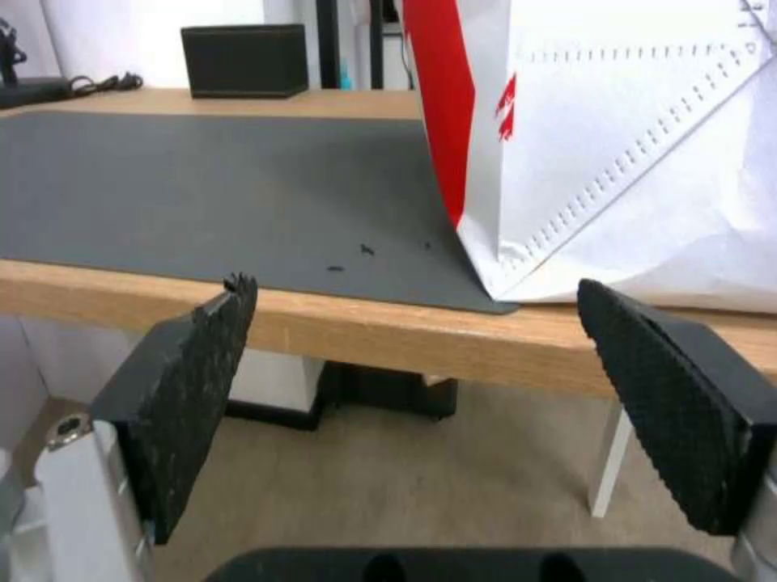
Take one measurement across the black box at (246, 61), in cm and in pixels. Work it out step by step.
True size ≈ 22.6 cm
Edge pixels: (186, 63), (306, 60)
Apparent size = √((306 - 186)² + (63 - 60)²) = 120 px
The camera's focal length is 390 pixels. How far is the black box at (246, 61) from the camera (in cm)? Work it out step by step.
Depth = focal length × true size / apparent size = 390 × 22.6 / 120 = 73.5 cm
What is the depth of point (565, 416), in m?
1.20
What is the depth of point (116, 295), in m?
0.25
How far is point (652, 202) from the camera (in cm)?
18.8
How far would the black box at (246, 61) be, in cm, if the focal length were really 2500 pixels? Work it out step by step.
Depth = focal length × true size / apparent size = 2500 × 22.6 / 120 = 470.8 cm
